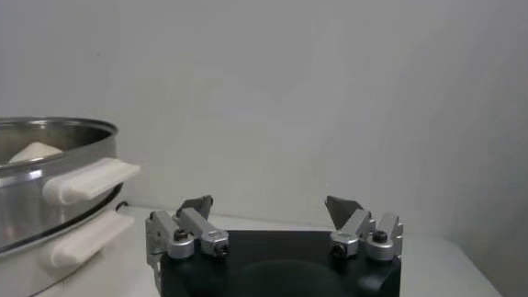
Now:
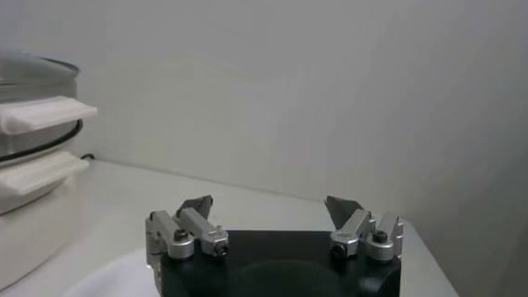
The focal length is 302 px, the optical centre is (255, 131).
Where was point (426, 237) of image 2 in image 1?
[475, 258]
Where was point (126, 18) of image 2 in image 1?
[149, 68]
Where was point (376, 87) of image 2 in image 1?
[402, 110]
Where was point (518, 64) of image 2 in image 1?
out of view
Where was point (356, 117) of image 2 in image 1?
[385, 141]
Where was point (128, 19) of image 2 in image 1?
[151, 69]
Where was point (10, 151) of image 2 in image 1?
[62, 218]
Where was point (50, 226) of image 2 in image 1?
[100, 286]
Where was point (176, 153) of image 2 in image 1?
[207, 192]
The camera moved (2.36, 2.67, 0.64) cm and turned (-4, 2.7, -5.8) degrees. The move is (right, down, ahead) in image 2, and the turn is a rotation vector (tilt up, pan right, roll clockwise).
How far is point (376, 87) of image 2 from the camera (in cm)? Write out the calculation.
Match in image 1: (402, 110)
Lens distortion: small
Corrected for the turn = (402, 110) rotated by (4, -2.7, 5.8) degrees = (388, 103)
Parallax in y = 103 - 87 = 16 px
Pixels from centre = 103 - 131 = -28 px
Depth = (focal length * move down - pixels from centre * move ahead) / parallax = (302 * 2.67 - (-28) * 0.64) / 16 = (806.34 - (-17.92)) / 16 = 824.26 / 16 = 51.5 cm
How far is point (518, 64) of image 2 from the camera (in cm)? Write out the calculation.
Match in image 1: out of view, so can't triangulate
Depth ≈ 47.2 cm
